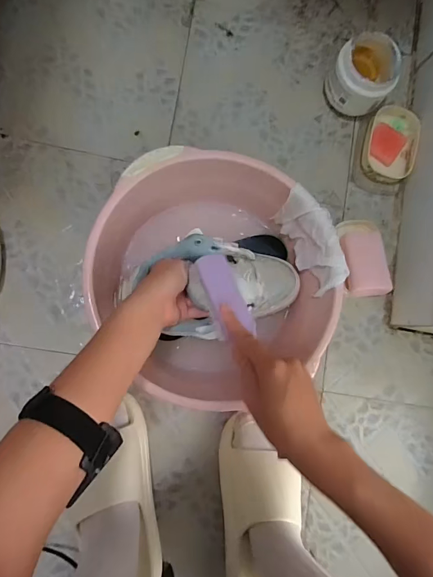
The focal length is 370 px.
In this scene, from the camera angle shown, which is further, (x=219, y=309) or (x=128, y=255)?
(x=128, y=255)

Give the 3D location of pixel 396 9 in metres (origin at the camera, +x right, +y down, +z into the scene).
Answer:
(0.326, -0.505, 0.663)

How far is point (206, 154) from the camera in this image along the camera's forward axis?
440 millimetres

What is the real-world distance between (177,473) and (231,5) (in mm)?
761

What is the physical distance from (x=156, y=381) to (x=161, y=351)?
0.041m

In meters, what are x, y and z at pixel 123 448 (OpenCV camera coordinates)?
(-0.122, 0.210, 0.480)

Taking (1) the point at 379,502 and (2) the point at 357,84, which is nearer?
(1) the point at 379,502

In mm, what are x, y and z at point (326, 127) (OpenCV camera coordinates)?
(189, -277, 628)

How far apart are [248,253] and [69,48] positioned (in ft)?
1.430

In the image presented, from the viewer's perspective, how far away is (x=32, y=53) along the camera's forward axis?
56.4 cm

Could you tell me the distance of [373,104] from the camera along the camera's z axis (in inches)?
23.18

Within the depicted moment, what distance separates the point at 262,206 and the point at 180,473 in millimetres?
406

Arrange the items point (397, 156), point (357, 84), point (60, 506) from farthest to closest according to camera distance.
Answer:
point (397, 156) > point (357, 84) > point (60, 506)

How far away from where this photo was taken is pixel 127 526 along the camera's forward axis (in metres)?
0.435

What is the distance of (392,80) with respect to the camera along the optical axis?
1.839 feet

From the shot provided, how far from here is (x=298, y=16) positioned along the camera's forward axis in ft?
2.103

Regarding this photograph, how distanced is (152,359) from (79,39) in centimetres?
51.4

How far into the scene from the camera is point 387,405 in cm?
59.5

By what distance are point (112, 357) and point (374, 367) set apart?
447 millimetres

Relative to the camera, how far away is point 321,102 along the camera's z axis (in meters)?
0.625

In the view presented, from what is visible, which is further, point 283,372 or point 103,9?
point 103,9

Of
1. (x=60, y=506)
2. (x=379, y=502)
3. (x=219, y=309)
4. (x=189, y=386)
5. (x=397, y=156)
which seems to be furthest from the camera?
(x=397, y=156)

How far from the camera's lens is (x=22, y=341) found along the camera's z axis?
0.519 meters
